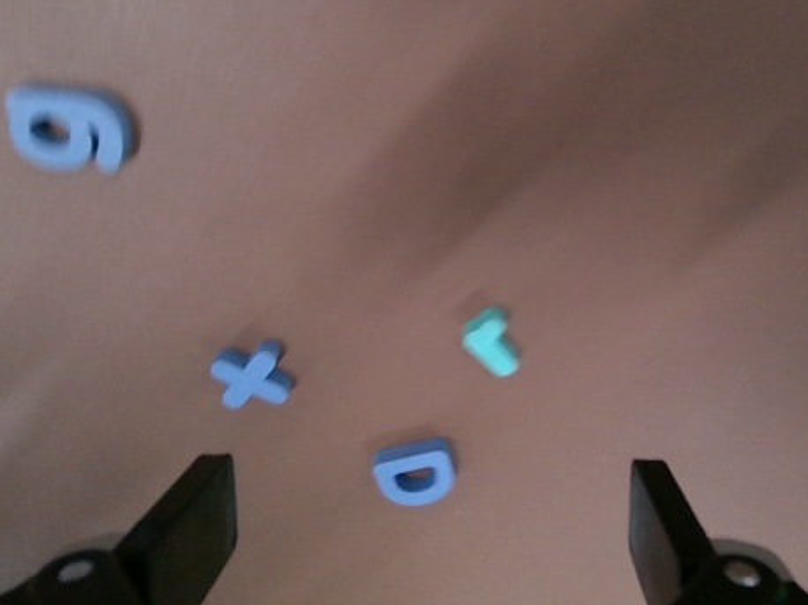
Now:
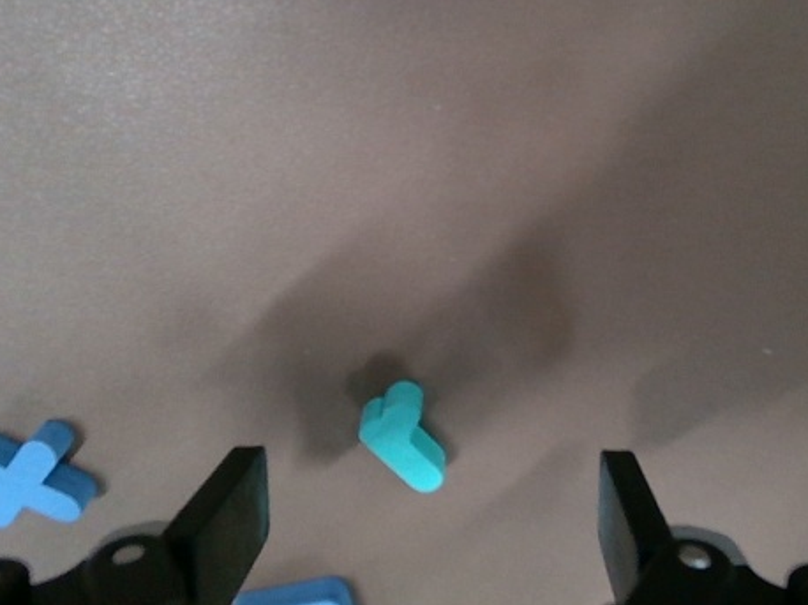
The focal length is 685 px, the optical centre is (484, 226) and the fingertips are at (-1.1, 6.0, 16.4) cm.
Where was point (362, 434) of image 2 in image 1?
[464, 342]
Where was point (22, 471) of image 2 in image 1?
[253, 371]
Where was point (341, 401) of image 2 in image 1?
[450, 321]
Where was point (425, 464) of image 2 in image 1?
[504, 358]
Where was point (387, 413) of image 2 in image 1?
[481, 328]
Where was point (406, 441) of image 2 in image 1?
[491, 344]
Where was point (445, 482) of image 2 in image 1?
[520, 368]
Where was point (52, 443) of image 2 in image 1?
[272, 352]
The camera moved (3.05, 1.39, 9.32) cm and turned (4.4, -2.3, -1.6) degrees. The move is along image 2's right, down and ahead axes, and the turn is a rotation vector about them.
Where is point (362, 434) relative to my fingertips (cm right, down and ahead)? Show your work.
Match in image 1: (464, 342)
Lens distortion: small
With the camera's turn undone = (464, 342) rotated by (-4.4, 2.3, 1.6) degrees = (487, 397)
Shift in x = 487 - 362 = 125 px
Pixels from centre = 487 - 484 = 3 px
Depth = (focal length · move right - pixels from centre · move ahead) / shift = (685 · 3.05 - 3 · 9.32) / 125 = (2089.25 - 27.96) / 125 = 2061.29 / 125 = 16.5 cm
Right of the camera = (x - centre x) · depth / focal length = (362 - 484) · 16.5 / 685 = -2.9 cm
Down from the camera = (y - centre y) · depth / focal length = (434 - 226) · 16.5 / 685 = 5.0 cm
From the fingertips = (right, down, depth) - fingertips = (-2.9, 5.0, 16.5) - (-1.1, 6.0, 16.4) = (-1.8, -1.0, 0.1) cm
Would the fingertips close on that exact spot? yes
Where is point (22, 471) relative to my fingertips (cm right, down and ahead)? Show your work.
Match in image 1: (253, 371)
Lens distortion: small
With the camera's turn undone = (253, 371) rotated by (-4.4, 2.3, 1.6) degrees = (274, 418)
Shift in x = 274 - 22 = 252 px
Pixels from centre = 274 - 484 = -210 px
Depth = (focal length · move right - pixels from centre · move ahead) / shift = (685 · 3.05 - (-210) · 9.32) / 252 = (2089.25 - (-1957.2)) / 252 = 4046.45 / 252 = 16.1 cm
Right of the camera = (x - centre x) · depth / focal length = (22 - 484) · 16.1 / 685 = -10.9 cm
Down from the camera = (y - centre y) · depth / focal length = (471 - 226) · 16.1 / 685 = 5.8 cm
From the fingertips = (right, down, depth) - fingertips = (-10.9, 5.8, 16.1) - (-1.1, 6.0, 16.4) = (-9.8, -0.2, -0.3) cm
Would the fingertips close on that exact spot? no
